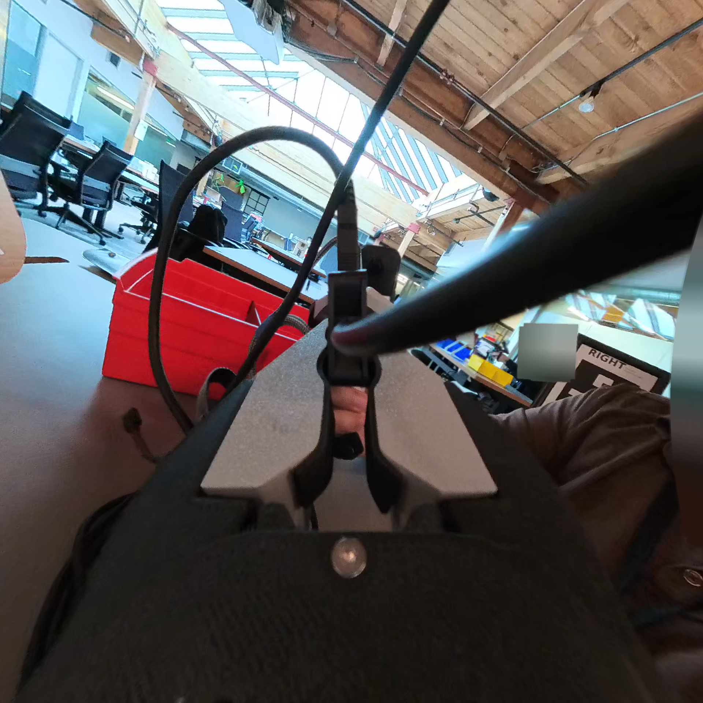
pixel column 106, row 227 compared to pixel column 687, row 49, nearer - pixel column 687, row 49
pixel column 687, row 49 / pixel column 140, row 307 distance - 3.88 m
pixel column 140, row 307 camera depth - 0.26 m
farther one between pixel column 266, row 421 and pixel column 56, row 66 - pixel column 56, row 66
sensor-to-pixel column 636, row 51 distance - 2.30 m
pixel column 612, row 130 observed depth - 3.06 m
